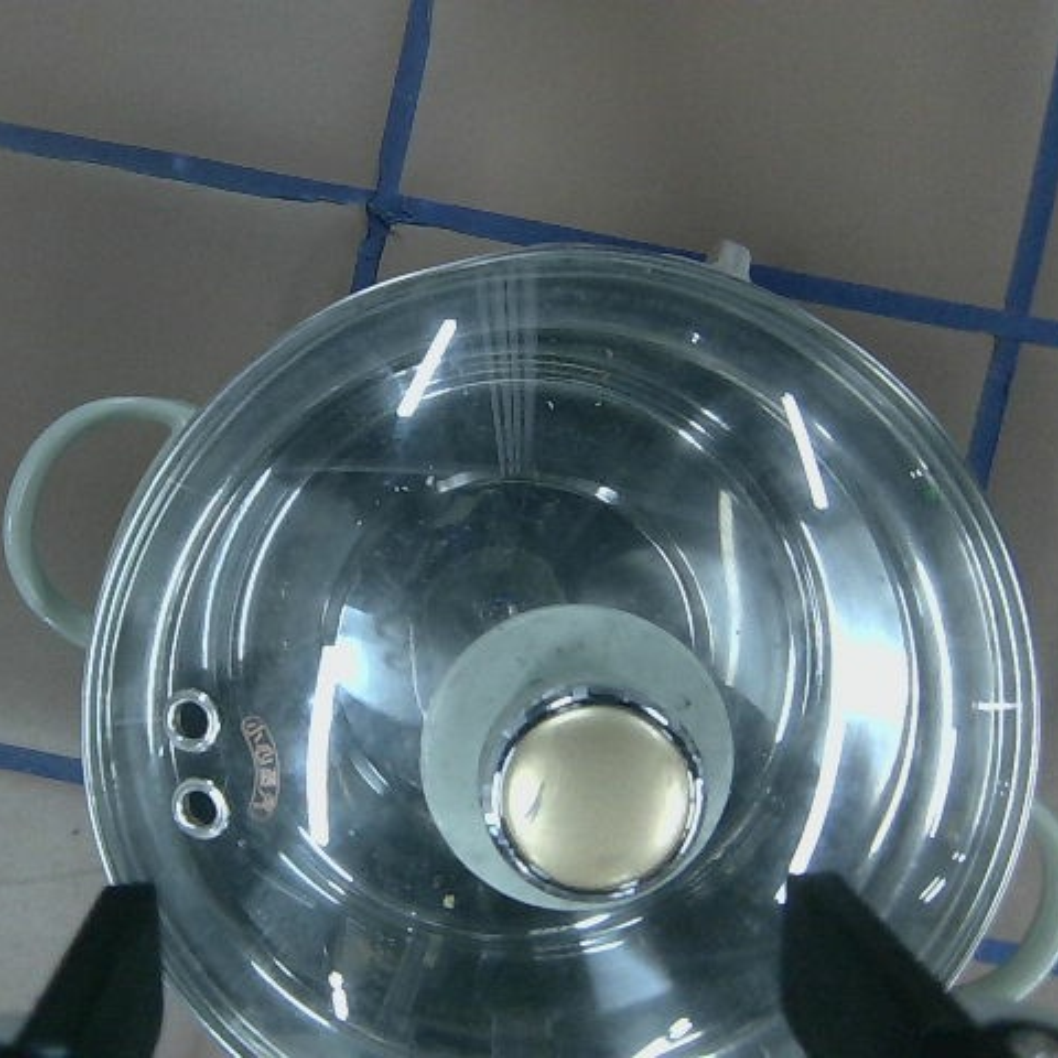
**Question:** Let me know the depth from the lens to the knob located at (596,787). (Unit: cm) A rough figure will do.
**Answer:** about 20 centimeters

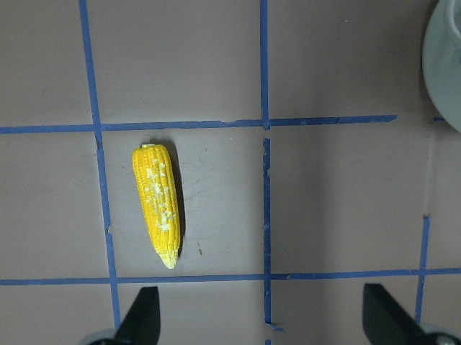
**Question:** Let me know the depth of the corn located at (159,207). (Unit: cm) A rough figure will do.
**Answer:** about 46 centimeters

